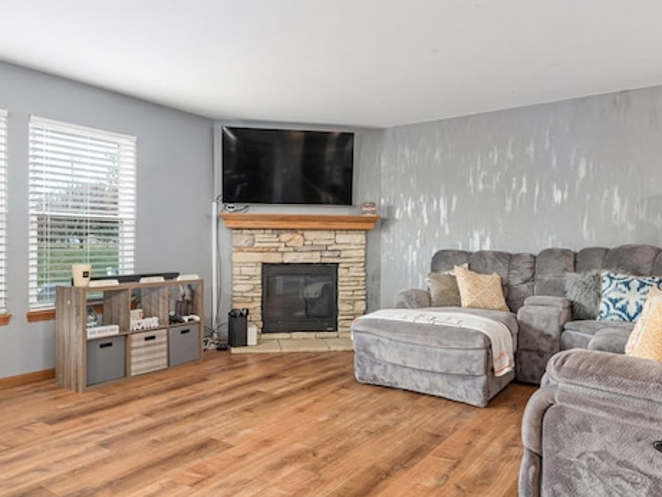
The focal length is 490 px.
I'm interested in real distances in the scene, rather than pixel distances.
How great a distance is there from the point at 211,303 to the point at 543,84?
3874 mm

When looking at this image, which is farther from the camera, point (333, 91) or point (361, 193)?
point (361, 193)

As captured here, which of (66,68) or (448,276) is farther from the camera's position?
(448,276)

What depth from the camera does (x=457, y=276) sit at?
4488 mm

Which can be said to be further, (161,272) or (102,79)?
(161,272)

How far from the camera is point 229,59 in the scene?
359 centimetres

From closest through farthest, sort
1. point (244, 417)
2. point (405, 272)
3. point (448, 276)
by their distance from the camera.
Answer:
point (244, 417) < point (448, 276) < point (405, 272)

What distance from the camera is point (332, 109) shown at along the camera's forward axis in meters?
4.95

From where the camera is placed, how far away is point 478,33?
120 inches

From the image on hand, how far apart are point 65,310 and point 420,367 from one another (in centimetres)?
269

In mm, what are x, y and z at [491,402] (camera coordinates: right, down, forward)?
(1099, 1050, 3340)

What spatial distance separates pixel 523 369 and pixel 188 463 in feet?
8.41

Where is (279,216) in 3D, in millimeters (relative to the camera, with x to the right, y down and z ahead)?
(-548, -349, 5285)

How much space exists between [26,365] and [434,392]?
310 cm

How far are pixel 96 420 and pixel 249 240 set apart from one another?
263cm

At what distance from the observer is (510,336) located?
3569mm

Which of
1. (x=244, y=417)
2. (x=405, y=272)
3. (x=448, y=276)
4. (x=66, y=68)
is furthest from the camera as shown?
(x=405, y=272)

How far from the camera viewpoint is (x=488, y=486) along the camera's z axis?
2.18 meters

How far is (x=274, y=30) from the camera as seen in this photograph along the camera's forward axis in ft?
10.1

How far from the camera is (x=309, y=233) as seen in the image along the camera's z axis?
5482 millimetres

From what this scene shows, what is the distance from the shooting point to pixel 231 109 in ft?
16.4

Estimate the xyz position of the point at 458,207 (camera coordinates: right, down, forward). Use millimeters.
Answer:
(1363, -438, 5182)

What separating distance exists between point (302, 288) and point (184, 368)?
1646 millimetres
